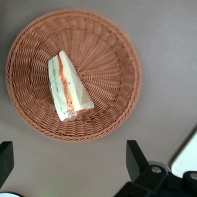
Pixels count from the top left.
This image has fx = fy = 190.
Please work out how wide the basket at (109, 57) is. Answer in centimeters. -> 30
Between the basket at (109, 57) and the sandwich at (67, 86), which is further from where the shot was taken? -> basket
